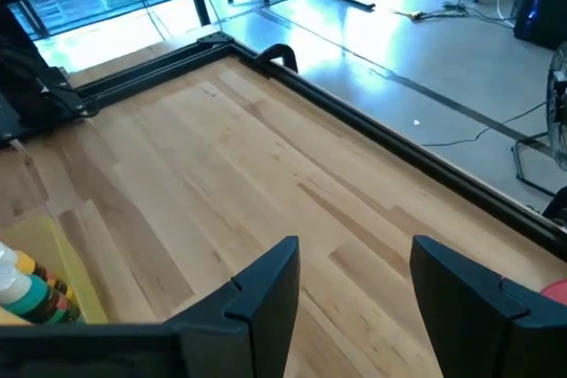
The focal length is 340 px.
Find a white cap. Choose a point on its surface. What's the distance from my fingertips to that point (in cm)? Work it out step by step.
Where the fingertips would meet: at (361, 246), depth ≈ 10.9 cm
White cap: at (7, 282), depth ≈ 27.2 cm
Forward = object depth - fingertip depth = 27.2 - 10.9 = 16.3 cm
Right of the fingertips ≈ -27.0 cm
Down from the fingertips ≈ 5.8 cm
Total distance = sqrt(forward^2 + right^2 + down^2) = sqrt(16.3^2 + (-27.0)^2 + 5.8^2) = 32.1 cm
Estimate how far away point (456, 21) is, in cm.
277.2
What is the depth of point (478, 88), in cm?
210.9
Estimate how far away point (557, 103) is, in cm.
139.7
